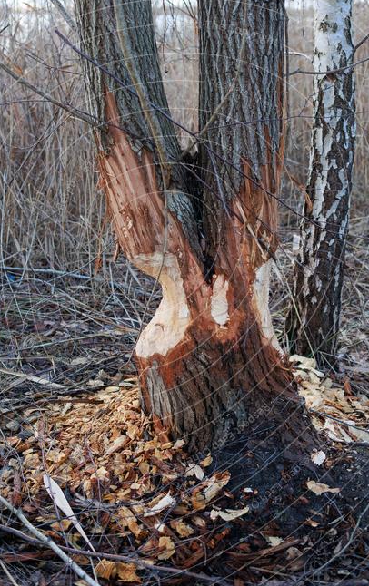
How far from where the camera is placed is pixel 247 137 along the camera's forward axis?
150 cm

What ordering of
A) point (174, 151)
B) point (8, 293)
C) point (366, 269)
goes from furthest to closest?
point (366, 269), point (8, 293), point (174, 151)

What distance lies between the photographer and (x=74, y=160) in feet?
8.88

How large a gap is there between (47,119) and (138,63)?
1.50 metres

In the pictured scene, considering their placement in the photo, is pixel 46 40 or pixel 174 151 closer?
pixel 174 151

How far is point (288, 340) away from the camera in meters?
2.22

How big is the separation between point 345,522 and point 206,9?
123 centimetres

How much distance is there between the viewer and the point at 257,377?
1636 mm

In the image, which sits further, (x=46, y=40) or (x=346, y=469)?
(x=46, y=40)

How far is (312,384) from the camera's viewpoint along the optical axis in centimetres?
197

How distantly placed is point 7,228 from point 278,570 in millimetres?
1897

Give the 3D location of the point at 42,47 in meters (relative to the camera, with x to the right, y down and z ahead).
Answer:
(-0.67, -1.16, 2.95)

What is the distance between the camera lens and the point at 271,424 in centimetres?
163

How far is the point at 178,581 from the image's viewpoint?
52.8 inches

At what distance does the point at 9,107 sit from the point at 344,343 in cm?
172

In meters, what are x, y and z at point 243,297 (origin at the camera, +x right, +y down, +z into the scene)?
(0.15, 0.01, 1.59)

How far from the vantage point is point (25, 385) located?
2026 millimetres

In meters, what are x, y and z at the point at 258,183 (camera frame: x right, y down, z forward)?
(0.18, -0.26, 1.53)

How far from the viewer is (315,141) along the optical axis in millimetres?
2042

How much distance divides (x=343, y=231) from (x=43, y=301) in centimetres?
118

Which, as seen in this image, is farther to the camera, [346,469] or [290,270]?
[290,270]

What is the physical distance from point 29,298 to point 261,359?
1216mm

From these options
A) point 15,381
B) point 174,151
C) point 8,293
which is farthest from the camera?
point 8,293
